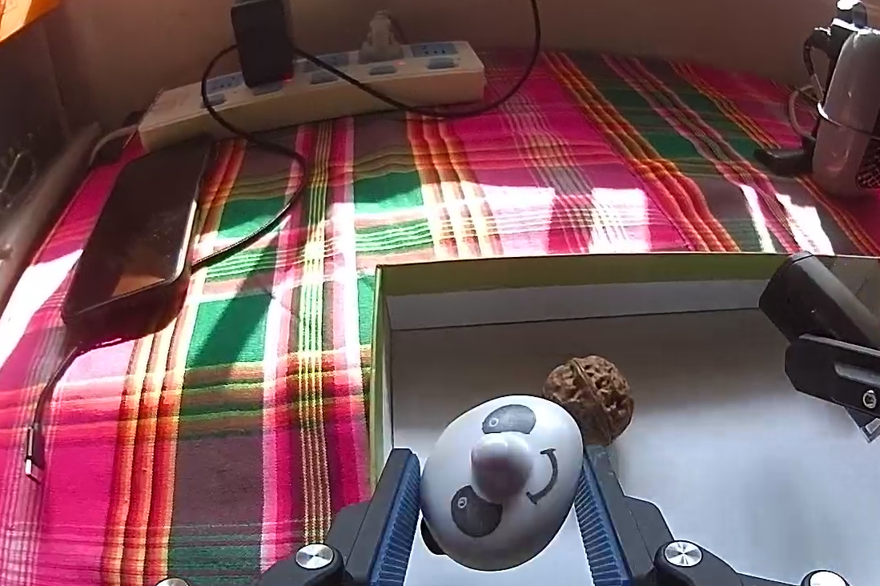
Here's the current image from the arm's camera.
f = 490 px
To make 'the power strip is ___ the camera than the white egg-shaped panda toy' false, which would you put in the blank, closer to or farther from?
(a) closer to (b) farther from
(a)

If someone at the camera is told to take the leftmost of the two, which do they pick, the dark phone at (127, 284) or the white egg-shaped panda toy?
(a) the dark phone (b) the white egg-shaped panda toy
(a)

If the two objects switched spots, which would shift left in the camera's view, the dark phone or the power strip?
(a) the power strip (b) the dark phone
(a)

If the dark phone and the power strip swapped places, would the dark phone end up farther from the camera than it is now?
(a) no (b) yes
(b)

